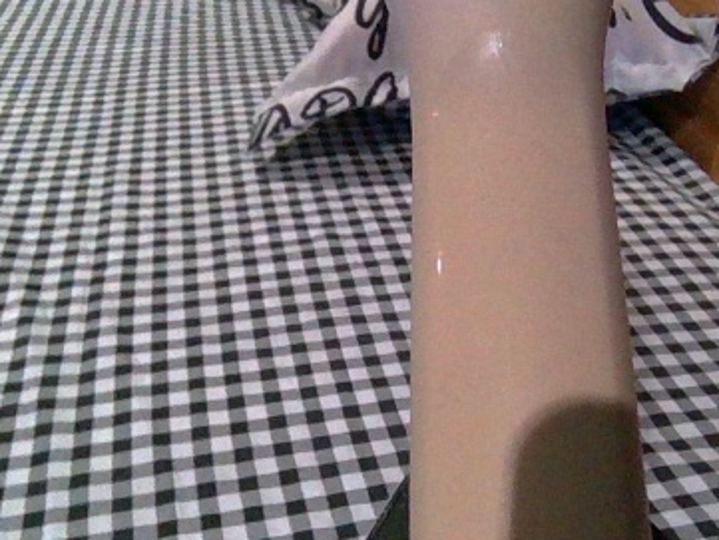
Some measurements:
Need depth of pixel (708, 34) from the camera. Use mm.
Somewhere near 676 millimeters.
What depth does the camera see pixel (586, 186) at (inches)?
About 3.4 inches from the camera.
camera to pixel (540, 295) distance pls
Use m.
About 0.078 meters from the camera.
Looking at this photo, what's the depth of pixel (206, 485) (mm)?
Its depth is about 416 millimeters.
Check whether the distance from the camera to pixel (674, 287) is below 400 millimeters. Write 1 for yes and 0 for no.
0
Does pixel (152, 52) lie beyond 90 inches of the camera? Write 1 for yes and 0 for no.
0
